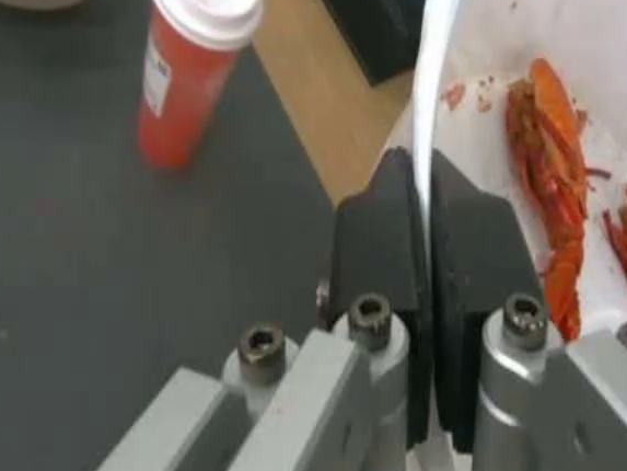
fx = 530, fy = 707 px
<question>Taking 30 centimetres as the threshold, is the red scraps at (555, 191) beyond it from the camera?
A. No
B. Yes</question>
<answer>A. No</answer>
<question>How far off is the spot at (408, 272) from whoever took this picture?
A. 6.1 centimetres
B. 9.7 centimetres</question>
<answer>B. 9.7 centimetres</answer>
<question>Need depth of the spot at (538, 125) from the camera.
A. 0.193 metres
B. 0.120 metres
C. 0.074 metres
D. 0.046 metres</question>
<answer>A. 0.193 metres</answer>
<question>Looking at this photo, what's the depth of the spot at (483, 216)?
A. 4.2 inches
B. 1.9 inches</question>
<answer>A. 4.2 inches</answer>
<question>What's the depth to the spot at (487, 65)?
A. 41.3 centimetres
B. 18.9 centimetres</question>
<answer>B. 18.9 centimetres</answer>
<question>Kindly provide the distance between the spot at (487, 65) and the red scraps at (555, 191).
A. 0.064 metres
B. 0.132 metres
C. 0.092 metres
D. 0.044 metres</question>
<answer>D. 0.044 metres</answer>
